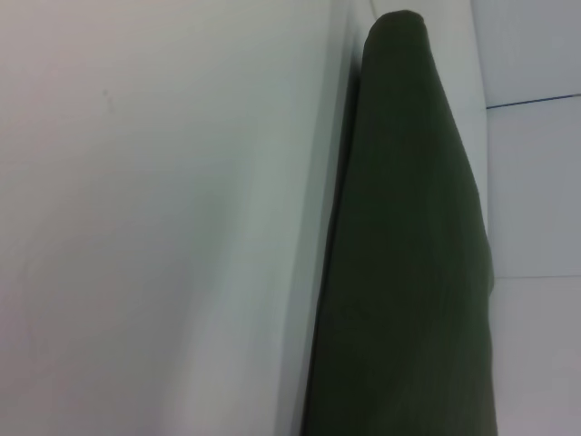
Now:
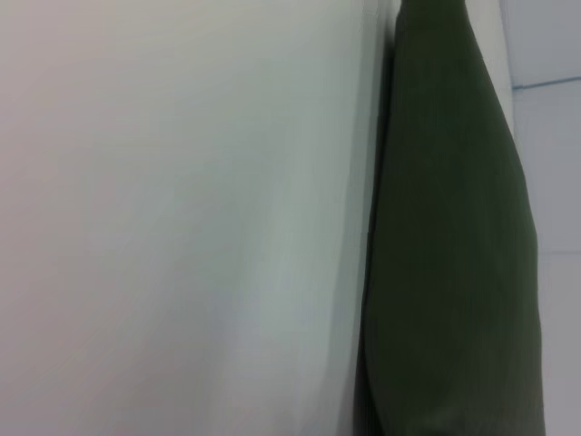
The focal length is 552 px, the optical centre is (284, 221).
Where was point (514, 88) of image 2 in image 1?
[488, 108]
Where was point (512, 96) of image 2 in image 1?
[486, 116]
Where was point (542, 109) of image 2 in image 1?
[516, 128]
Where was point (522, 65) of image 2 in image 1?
[497, 83]
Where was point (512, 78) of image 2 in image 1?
[486, 98]
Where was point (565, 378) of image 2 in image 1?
[534, 408]
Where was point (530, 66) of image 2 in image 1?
[505, 84]
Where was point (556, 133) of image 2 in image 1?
[530, 152]
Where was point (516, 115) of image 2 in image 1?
[490, 134]
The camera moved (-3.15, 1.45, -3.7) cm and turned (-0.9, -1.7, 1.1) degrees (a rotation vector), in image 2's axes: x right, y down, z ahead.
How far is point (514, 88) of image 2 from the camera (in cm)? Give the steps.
In image 1: (488, 108)
Lens distortion: small
Without the rotation = (488, 108) rotated by (0.9, 1.7, -1.1) degrees = (505, 93)
Parallax in x = 505 - 514 = -9 px, too small to triangulate
Depth by eye ~ 114.8 cm
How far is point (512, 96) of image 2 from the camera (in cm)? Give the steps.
In image 1: (486, 116)
Lens distortion: small
Without the rotation = (486, 116) rotated by (0.9, 1.7, -1.1) degrees = (503, 102)
Parallax in x = 503 - 512 = -9 px, too small to triangulate
Depth by eye ~ 112.9 cm
